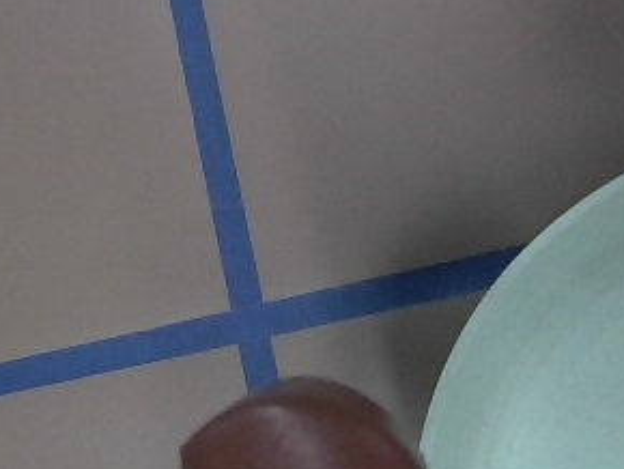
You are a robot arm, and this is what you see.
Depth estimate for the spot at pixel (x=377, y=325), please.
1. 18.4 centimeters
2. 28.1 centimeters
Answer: 2.
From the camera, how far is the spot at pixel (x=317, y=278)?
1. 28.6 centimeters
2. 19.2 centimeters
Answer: 1.
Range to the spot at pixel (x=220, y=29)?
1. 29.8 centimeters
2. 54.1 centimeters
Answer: 1.
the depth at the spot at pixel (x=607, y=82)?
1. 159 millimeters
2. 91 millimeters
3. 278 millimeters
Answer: 3.
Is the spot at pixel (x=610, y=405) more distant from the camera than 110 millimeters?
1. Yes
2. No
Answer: 1.
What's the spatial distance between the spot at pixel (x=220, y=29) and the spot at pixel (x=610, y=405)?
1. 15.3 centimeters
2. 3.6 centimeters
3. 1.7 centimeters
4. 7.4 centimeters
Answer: 1.
